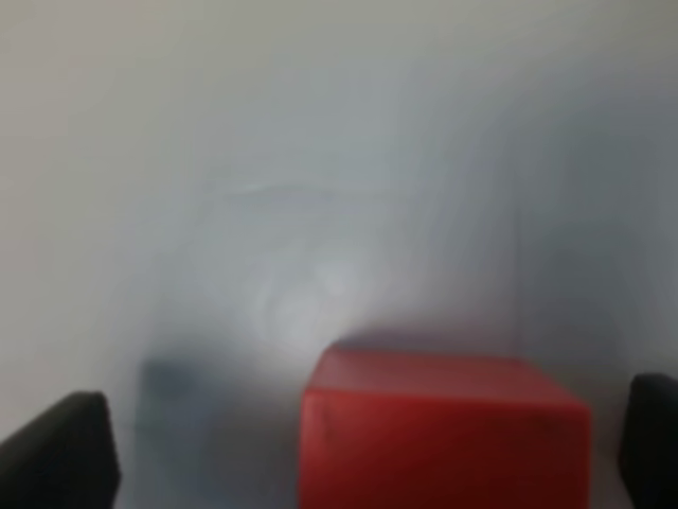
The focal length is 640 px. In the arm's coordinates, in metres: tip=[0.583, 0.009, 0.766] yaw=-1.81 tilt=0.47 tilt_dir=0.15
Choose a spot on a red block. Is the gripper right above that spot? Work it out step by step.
Red block: pixel (406, 429)
Spot straight below the gripper: (354, 416)
Error right in the image ≈ 0.012 m
Error up in the image ≈ 0.003 m
Image right, in the arm's axes = (cos(yaw), sin(yaw)) = (cos(-1.81), sin(-1.81)) = (-0.237, -0.972)
Image up, in the arm's axes = (-sin(yaw), cos(yaw)) = (0.972, -0.237)
Move = error right × image right + error up × image up = 0.012 × (-0.237, -0.972) + 0.003 × (0.972, -0.237) = (0.000, -0.012) m
Goal = tip + move = (0.583, 0.009) + (0.000, -0.012) = (0.583, -0.003) m
Length of the move = √(0.000² + (-0.012)²) = 0.012 m
Lined up (within 0.02 m)? 0.012 < 0.02, so yes
